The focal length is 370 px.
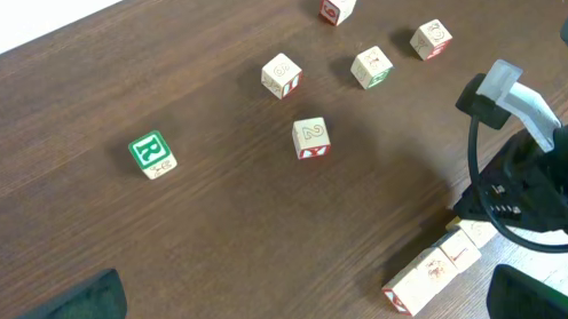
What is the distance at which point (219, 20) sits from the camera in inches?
17.52

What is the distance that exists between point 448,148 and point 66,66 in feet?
1.40

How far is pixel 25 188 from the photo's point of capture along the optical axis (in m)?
0.36

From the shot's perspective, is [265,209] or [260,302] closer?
[260,302]

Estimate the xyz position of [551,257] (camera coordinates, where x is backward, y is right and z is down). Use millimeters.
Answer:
(-371, 282, 104)

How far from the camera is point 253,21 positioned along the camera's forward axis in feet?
1.47

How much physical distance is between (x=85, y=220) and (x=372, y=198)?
0.912ft

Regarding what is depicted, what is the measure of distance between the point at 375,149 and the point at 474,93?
13.8 cm

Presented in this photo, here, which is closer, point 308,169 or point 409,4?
point 308,169

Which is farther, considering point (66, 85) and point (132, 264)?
point (66, 85)

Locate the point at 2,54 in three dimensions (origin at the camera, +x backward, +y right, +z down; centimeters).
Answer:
(-41.1, -29.7, -11.2)

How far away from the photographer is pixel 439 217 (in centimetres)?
37.8

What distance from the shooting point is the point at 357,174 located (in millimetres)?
389

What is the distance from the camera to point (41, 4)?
1.292ft

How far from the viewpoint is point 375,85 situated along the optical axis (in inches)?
16.84

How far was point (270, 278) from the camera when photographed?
0.35 meters

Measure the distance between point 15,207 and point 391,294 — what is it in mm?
355
